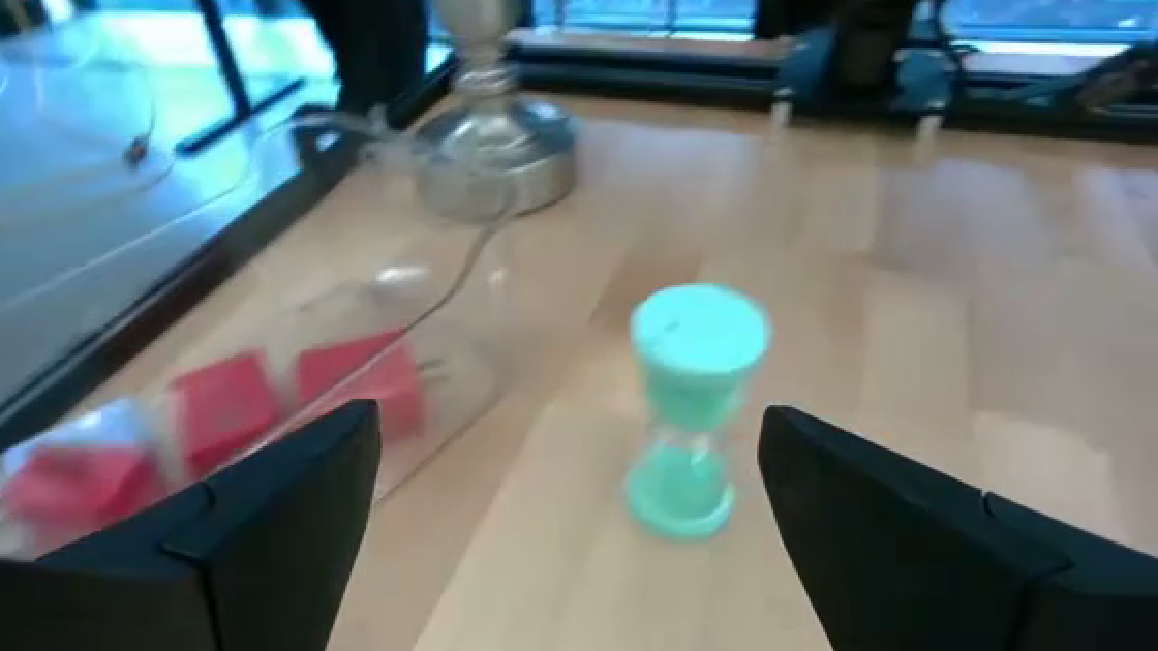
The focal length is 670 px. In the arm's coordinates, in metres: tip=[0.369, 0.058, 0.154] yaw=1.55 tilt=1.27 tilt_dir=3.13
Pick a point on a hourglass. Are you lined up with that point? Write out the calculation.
Hourglass: at (691, 410)
Where the gripper would land if lowered vertically: below the image
Error right in the image ≈ 0.048 m
Error up in the image ≈ 0.086 m
Image right, in the arm's axes = (cos(yaw), sin(yaw)) = (cos(1.55), sin(1.55)) = (0.021, 1.000)
Image up, in the arm's axes = (-sin(yaw), cos(yaw)) = (-1.000, 0.021)
Move = error right × image right + error up × image up = 0.048 × (0.021, 1.000) + 0.086 × (-1.000, 0.021) = (-0.085, 0.050) m
Target = tip + move = (0.369, 0.058) + (-0.085, 0.050) = (0.284, 0.108) m
Length of the move = √((-0.085)² + 0.050²) = 0.099 m
Lined up (within 0.02 m)? 0.099 ≥ 0.02, so no
